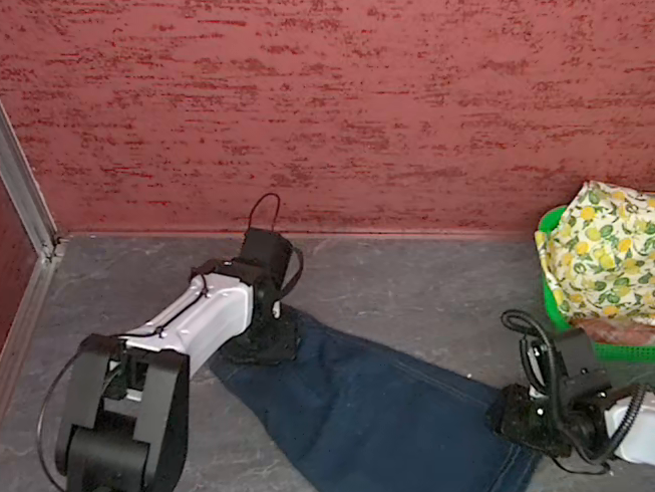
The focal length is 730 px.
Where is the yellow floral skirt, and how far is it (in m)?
(621, 256), 1.148 m
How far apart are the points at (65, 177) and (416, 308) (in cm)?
61.0
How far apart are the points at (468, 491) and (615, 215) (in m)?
0.50
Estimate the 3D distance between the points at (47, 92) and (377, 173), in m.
0.51
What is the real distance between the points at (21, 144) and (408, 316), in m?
0.66
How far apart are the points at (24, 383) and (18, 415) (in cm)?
5.9
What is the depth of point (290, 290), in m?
0.94
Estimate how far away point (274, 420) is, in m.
0.98
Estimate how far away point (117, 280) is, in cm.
117.9
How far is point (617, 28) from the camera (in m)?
0.98
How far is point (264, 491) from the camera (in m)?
0.94
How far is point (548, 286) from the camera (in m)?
1.04
